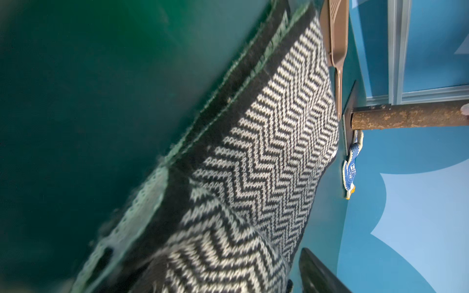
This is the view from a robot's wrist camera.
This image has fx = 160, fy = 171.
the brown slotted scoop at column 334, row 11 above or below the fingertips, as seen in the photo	above
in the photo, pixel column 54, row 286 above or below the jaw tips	below
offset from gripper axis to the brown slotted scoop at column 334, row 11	0.15 m right, 0.15 m up
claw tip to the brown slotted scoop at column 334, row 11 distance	0.32 m
